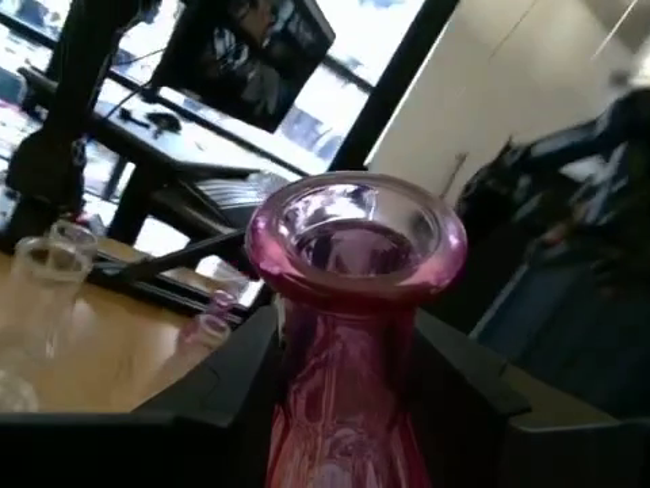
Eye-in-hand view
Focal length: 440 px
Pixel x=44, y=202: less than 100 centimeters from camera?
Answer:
yes
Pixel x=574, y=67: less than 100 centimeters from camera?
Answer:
no
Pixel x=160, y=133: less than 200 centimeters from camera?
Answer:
yes
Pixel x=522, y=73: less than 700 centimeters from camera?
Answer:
yes
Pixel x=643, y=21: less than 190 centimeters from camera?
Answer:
no
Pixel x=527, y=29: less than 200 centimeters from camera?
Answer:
no
